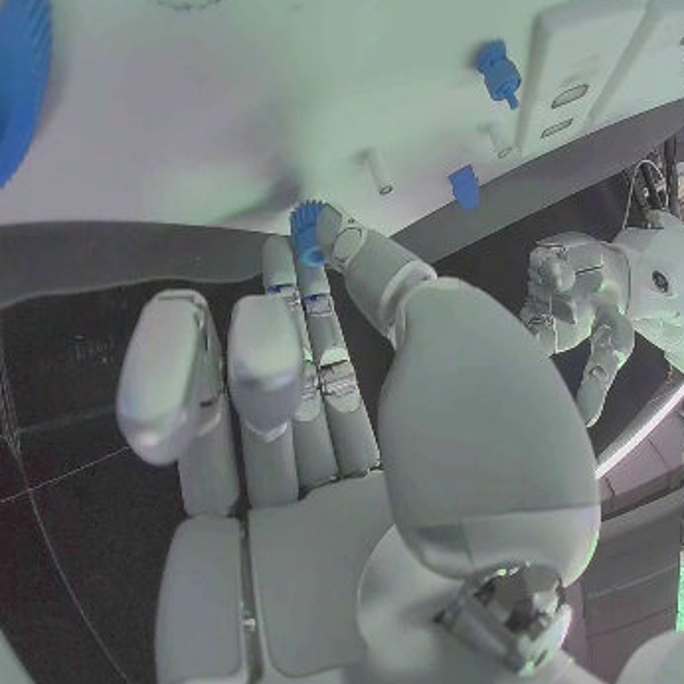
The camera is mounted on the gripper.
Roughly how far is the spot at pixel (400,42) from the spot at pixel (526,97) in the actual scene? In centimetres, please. 8.7 centimetres.
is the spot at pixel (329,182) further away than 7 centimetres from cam Yes.
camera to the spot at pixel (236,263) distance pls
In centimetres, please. 18.6 centimetres.
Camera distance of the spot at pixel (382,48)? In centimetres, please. 6.3 centimetres.
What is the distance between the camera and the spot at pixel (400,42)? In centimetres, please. 6.2 centimetres.
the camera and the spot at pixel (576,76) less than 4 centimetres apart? No.
